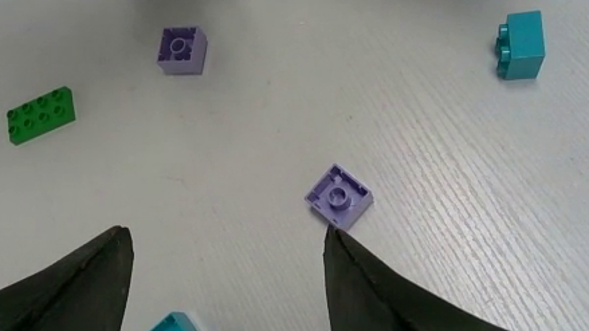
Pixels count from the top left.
Query: If a tag for the gripper must sit beside it facing the cyan lego at pixel (x=519, y=36), should it go on the gripper's left or right side?
[a] left
[b] right
Result: b
Query: After a horizontal mirror of the image, is the small green cube at pixel (x=48, y=113) found to the left or right of the cyan lego at pixel (x=519, y=36)?
[a] left
[b] right
Result: b
Query: Which direction, right or left, do you sweep the small green cube at pixel (x=48, y=113) to get it closer to the gripper, as the camera sees it?
[a] right
[b] left
Result: a
